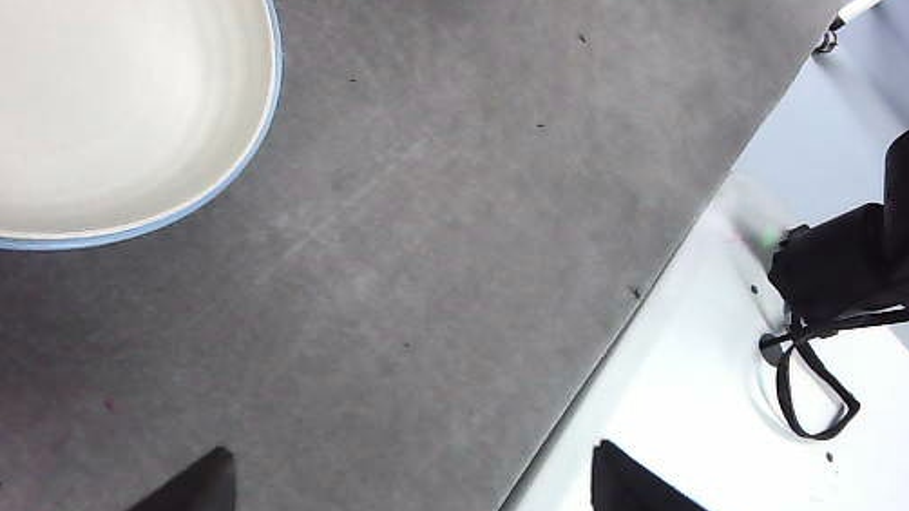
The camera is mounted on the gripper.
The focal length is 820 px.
- As seen by the hand camera, should the hand move up or down to line up on the white plate near (55, 29)?
- up
- Which direction and how far sideways to align the fingertips with the white plate near (55, 29)? Report lengths in m.
- left 0.140 meters
- How far forward until the jaws are level with the white plate near (55, 29)? Report lengths in m.
- 0.226 meters
